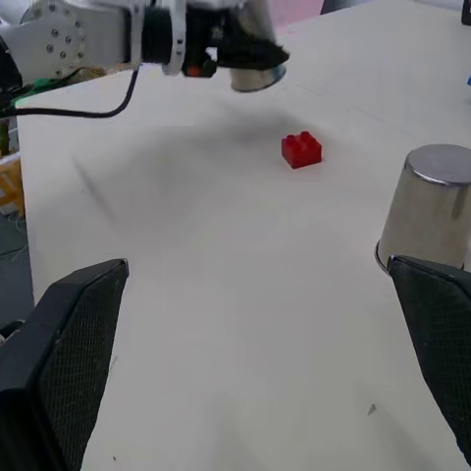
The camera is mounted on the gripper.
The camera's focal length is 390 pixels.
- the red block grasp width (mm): 39
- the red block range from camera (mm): 375
